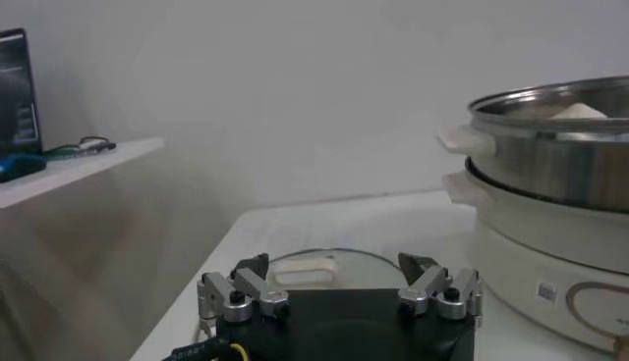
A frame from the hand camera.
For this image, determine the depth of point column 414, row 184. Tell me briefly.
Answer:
That's 72.1 centimeters.
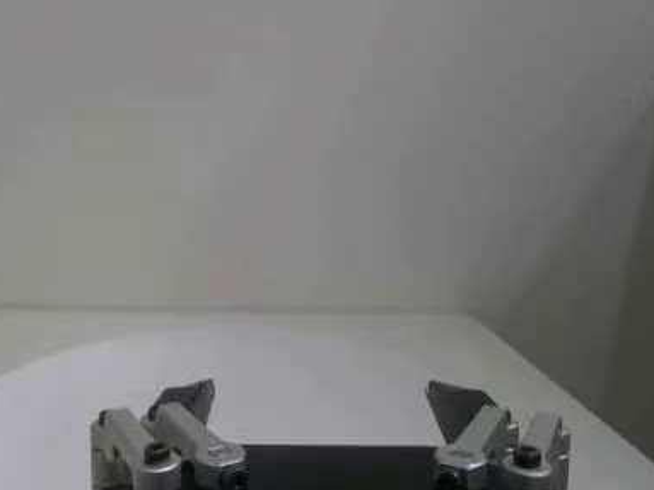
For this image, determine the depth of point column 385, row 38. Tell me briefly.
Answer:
That's 59.1 centimeters.
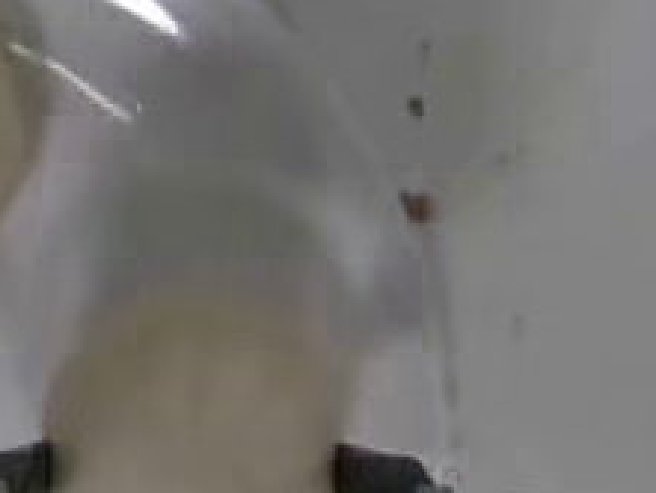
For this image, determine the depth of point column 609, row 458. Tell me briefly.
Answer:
That's 34.3 centimeters.
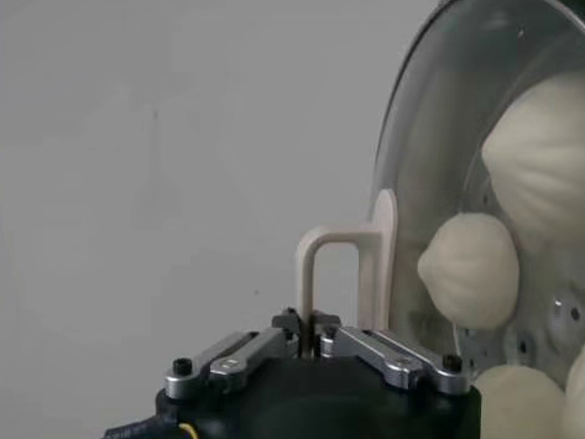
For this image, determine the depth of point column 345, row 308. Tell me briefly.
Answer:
That's 55.0 centimeters.
